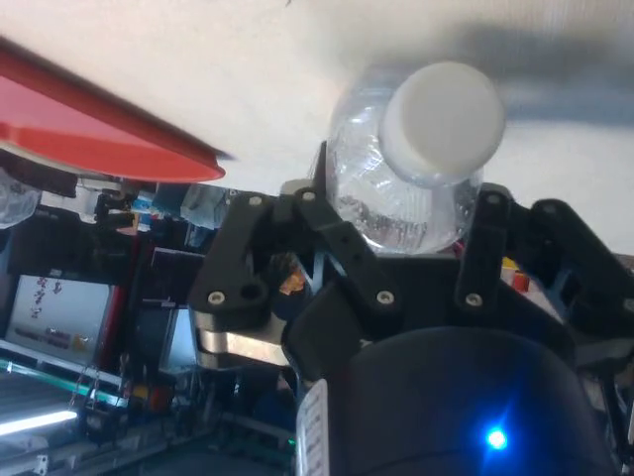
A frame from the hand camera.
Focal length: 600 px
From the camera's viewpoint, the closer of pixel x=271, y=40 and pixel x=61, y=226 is pixel x=271, y=40.
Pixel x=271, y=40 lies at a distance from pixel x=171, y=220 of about 122 inches.
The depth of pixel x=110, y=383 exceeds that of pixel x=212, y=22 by 155 inches.
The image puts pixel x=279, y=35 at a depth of 8 inches.
